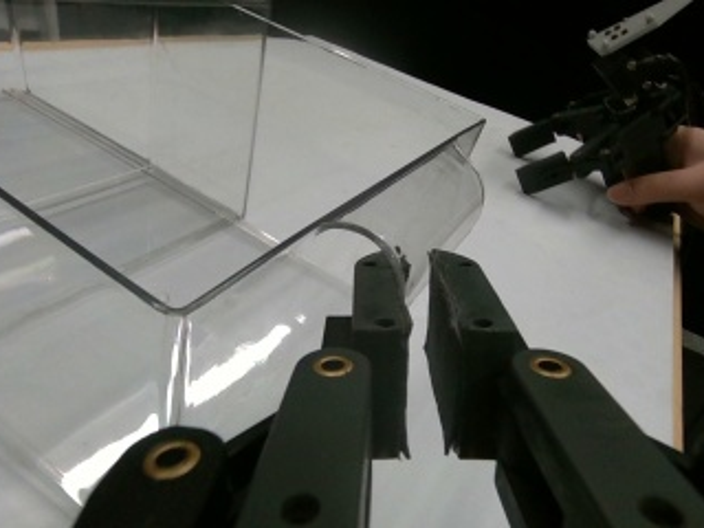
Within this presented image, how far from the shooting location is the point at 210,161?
24.5 centimetres

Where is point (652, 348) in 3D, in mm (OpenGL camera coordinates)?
(163, -46, -253)

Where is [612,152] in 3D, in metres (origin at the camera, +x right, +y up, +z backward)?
(0.189, 0.081, -0.339)

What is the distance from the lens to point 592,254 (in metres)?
0.330

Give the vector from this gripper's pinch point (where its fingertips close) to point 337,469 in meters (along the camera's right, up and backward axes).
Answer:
(-0.015, -0.016, 0.060)

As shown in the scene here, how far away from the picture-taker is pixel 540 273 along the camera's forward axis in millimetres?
289

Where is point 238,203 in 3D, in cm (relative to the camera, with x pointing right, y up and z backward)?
(-6.0, 3.2, -25.6)

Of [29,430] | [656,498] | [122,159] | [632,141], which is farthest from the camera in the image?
[632,141]

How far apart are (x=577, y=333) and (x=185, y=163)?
22.6cm

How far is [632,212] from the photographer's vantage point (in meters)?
0.404

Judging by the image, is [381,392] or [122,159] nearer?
[381,392]

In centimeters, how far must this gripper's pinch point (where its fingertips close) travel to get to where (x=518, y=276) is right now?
19.0

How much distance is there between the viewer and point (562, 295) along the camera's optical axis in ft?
0.902

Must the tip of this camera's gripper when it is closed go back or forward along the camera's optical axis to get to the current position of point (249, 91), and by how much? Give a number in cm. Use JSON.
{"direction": "forward", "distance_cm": 10.2}

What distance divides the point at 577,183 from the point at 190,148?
0.355 metres

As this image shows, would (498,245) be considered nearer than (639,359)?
No

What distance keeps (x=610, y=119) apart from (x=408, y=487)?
34.6cm

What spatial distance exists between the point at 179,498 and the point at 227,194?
0.716 ft

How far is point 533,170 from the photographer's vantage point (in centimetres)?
37.2

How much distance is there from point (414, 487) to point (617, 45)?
34.4 centimetres

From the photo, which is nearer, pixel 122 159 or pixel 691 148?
pixel 122 159

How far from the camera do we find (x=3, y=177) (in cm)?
24.3

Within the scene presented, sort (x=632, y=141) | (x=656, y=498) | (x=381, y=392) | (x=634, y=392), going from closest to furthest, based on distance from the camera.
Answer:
(x=656, y=498), (x=381, y=392), (x=634, y=392), (x=632, y=141)

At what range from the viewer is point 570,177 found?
0.366 metres

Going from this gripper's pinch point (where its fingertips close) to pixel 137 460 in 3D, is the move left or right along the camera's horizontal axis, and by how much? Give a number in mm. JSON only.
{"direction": "left", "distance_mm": 38}

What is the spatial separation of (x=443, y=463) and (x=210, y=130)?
0.182 m

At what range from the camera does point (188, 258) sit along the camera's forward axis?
0.758 ft
